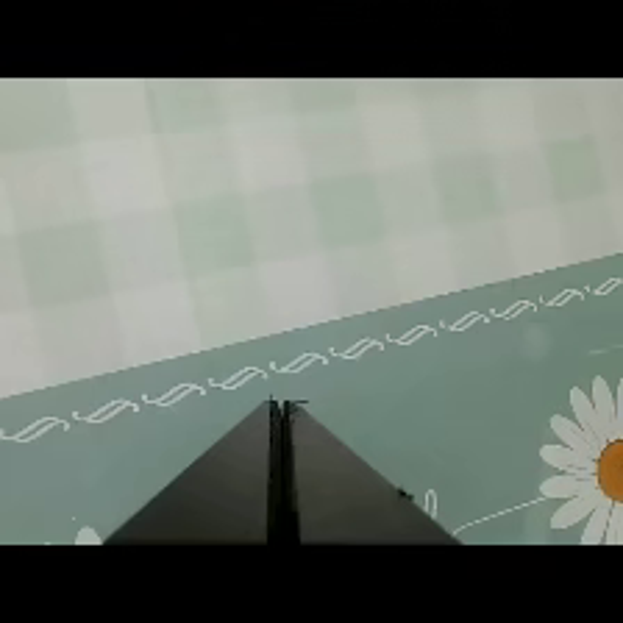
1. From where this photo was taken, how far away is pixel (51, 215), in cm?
About 33.1 cm.
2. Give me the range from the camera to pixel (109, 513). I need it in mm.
Pixel (109, 513) sits about 330 mm away.
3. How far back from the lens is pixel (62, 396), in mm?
The camera is 327 mm from pixel (62, 396).
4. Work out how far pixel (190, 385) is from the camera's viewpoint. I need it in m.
0.344 m.
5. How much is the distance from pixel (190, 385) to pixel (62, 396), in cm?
6.3 cm or so.
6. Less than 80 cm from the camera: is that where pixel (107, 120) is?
yes
